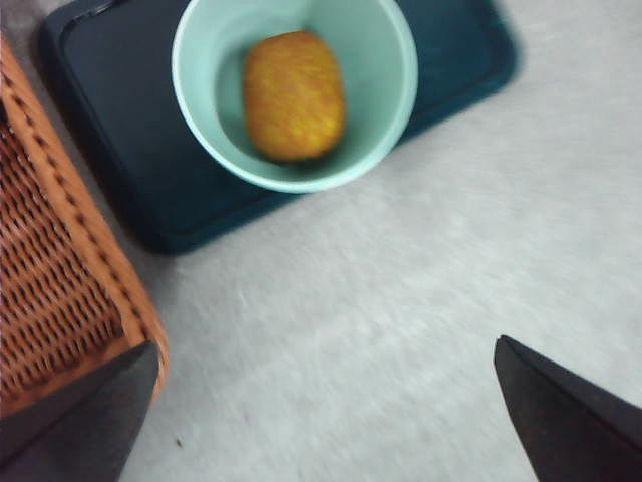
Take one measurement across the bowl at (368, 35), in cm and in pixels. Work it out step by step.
Physical span ≈ 12.3 cm
Edges: (177, 96), (415, 96)
Apparent span = 415 - 177 = 238 px
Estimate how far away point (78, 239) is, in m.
0.212
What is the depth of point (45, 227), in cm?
27.0
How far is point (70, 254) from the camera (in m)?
0.268
